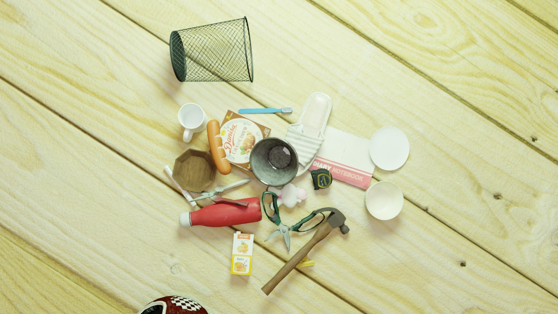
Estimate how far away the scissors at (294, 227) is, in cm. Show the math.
Edge pixels: (262, 193), (324, 220)
Actual span parallel to the image plane: about 20.0 cm
Apparent span = sqrt((324 - 262)^2 + (220 - 193)^2) = 68 px
Focal length: about 400 px
Distance = focal length * actual span / apparent span = 400 * 20.0 / 68 = 117.6 cm
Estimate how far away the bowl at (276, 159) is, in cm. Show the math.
Edge pixels: (273, 137), (273, 186)
Actual span parallel to the image plane: about 14.3 cm
Apparent span = 186 - 137 = 49 px
Distance = focal length * actual span / apparent span = 400 * 14.3 / 49 = 116.7 cm
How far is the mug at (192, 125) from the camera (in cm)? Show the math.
Edge pixels: (188, 102), (188, 142)
Actual span parallel to the image plane: about 11.7 cm
Apparent span = 142 - 102 = 40 px
Distance = focal length * actual span / apparent span = 400 * 11.7 / 40 = 117.0 cm
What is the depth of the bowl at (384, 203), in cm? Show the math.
Edge pixels: (384, 180), (384, 220)
Actual span parallel to the image plane: about 11.9 cm
Apparent span = 220 - 180 = 40 px
Distance = focal length * actual span / apparent span = 400 * 11.9 / 40 = 119.0 cm
